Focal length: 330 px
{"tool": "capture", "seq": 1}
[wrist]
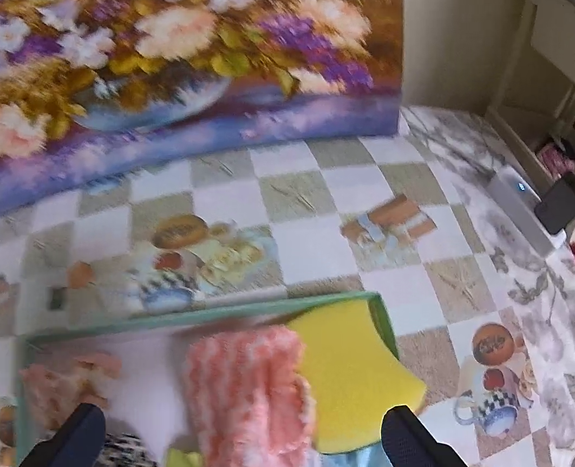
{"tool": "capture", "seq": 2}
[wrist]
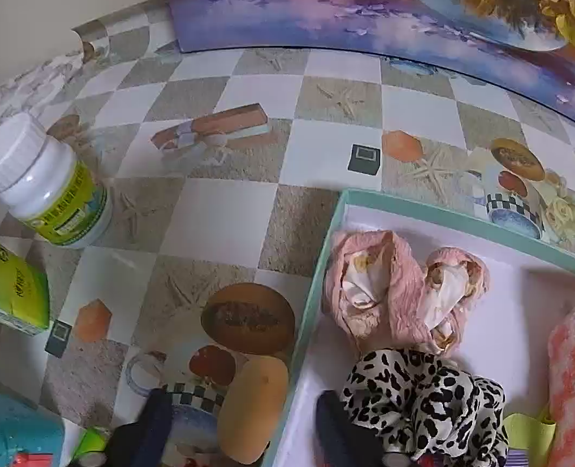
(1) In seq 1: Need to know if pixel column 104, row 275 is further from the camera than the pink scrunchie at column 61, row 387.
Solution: Yes.
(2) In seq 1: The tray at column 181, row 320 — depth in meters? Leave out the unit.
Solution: 0.224
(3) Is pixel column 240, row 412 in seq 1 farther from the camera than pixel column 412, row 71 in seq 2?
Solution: No.
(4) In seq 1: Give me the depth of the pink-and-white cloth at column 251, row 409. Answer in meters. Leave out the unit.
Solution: 0.157
